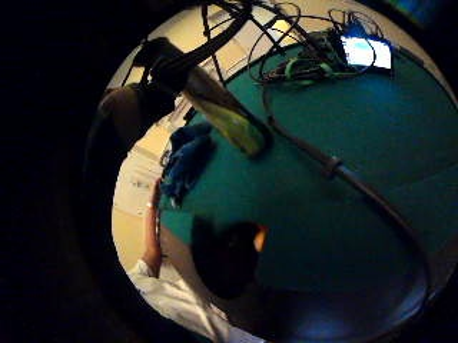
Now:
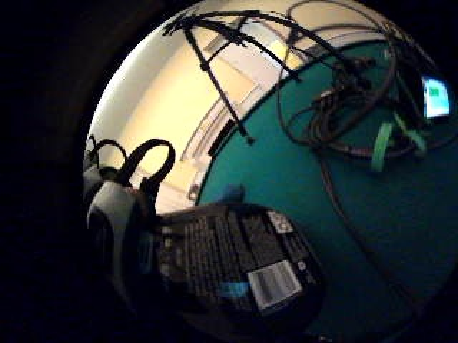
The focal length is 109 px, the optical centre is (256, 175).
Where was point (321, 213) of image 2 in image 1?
[260, 114]
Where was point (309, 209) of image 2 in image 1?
[254, 115]
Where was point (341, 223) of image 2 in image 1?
[271, 114]
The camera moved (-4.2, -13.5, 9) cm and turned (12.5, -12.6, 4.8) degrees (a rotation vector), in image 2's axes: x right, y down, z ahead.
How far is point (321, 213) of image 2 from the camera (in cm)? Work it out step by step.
Match in image 1: (260, 114)
Lens distortion: too large to triangulate
Depth ≈ 13.1 cm
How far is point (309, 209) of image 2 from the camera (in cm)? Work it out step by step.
Match in image 1: (254, 115)
Lens distortion: too large to triangulate
Depth ≈ 14.8 cm
